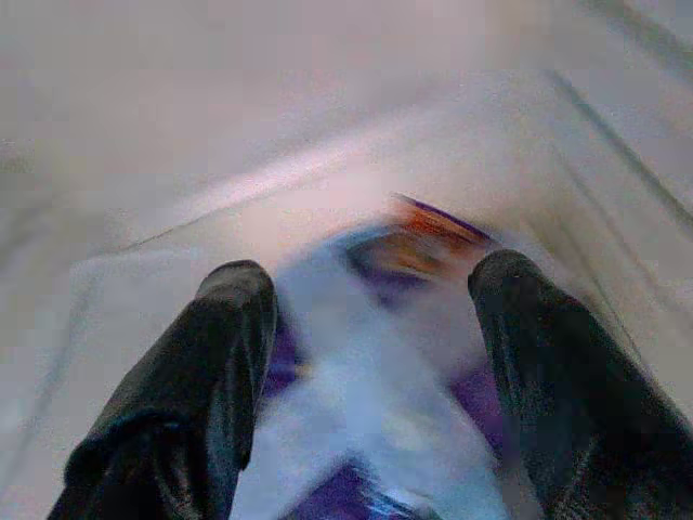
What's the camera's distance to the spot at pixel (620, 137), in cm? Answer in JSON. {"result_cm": 18.9}
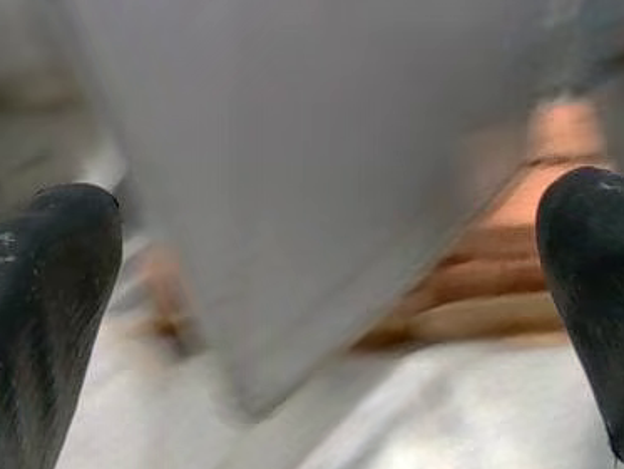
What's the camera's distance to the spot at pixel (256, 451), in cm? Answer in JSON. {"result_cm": 81.3}
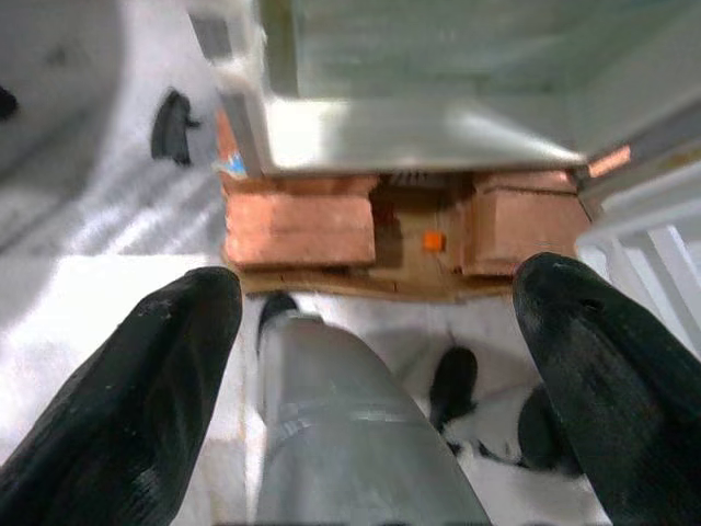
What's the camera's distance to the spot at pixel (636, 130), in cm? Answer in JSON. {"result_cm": 46.3}
